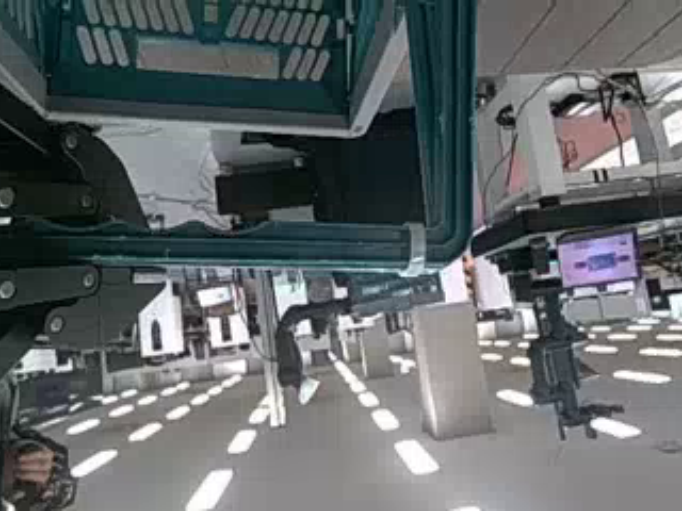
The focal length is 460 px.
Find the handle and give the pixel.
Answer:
(325,265)

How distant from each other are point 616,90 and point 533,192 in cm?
62.8

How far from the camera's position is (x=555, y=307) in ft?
6.585

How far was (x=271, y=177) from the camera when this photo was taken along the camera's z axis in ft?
8.838

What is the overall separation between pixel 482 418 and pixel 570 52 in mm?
5805

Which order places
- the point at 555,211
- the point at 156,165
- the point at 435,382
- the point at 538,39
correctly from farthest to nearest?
the point at 435,382 → the point at 156,165 → the point at 555,211 → the point at 538,39

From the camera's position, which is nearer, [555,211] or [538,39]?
[538,39]

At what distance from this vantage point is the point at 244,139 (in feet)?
8.101

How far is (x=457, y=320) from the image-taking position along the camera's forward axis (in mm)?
5761

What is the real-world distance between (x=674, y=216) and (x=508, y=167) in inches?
27.65

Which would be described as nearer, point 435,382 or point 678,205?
point 678,205

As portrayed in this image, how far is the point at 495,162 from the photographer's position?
221.8cm

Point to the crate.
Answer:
(218, 47)

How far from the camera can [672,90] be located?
1.990m

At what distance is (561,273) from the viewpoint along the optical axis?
1.897 metres

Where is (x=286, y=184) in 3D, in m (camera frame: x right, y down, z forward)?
(-0.314, -0.415, 2.709)

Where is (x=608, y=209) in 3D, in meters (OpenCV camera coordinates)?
(1.015, -0.174, 1.723)

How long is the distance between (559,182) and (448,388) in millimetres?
4474

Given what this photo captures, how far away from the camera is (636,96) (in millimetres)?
1931
